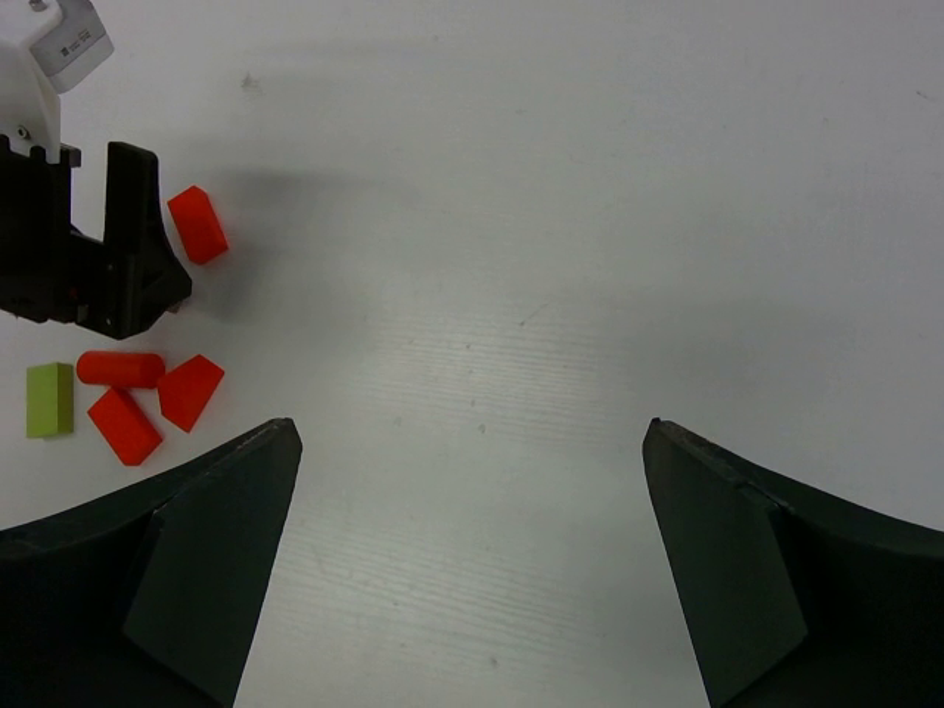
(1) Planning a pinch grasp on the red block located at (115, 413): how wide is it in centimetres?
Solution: 2.9
